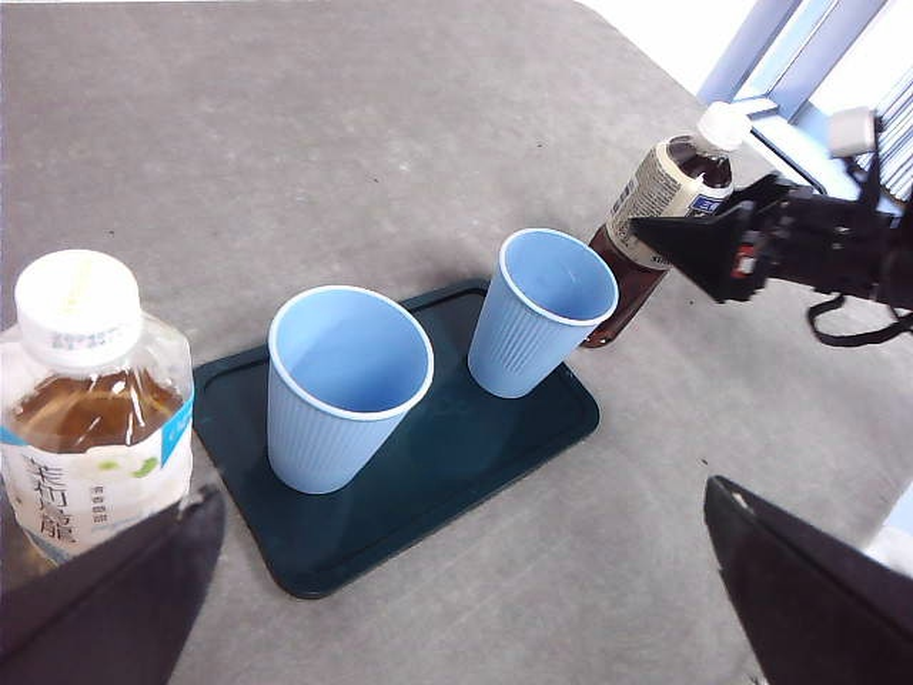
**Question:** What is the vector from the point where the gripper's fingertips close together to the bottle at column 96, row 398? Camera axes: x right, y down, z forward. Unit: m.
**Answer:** (-0.113, -0.013, 0.073)

